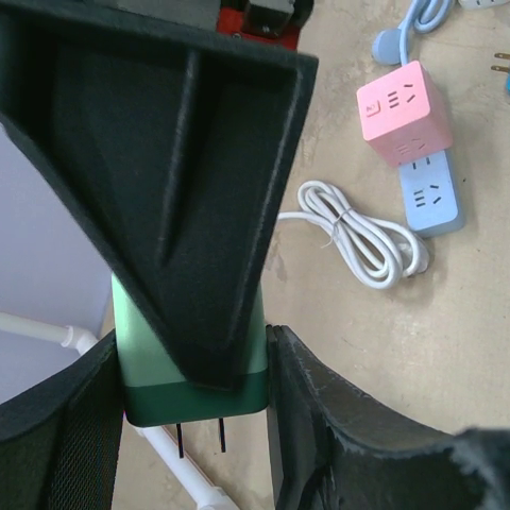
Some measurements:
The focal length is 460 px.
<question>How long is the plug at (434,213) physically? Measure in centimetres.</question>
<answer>7.4 cm.</answer>
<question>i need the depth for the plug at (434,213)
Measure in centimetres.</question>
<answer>40.1 cm.</answer>
